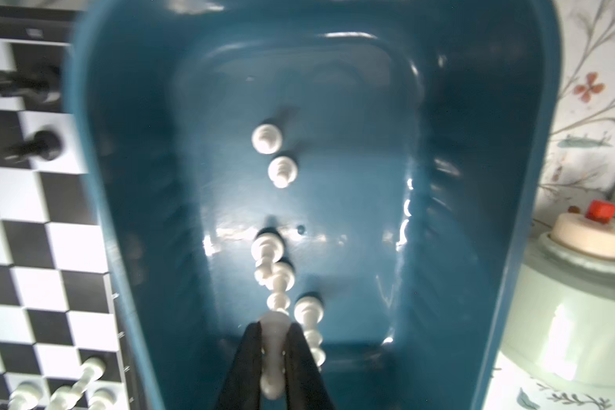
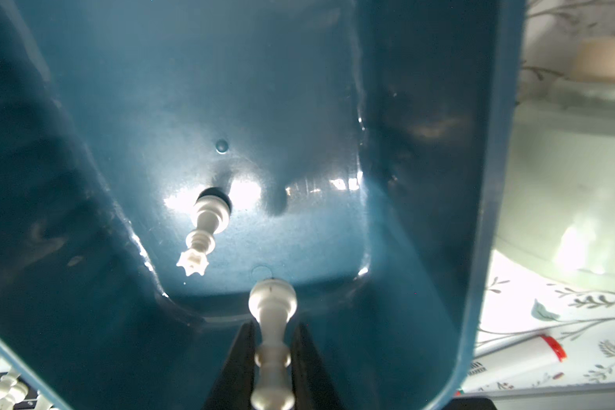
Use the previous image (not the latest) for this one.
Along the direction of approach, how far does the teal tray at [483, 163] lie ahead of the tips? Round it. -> 4 cm
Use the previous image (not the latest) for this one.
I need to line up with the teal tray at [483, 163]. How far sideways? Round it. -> right: 9 cm
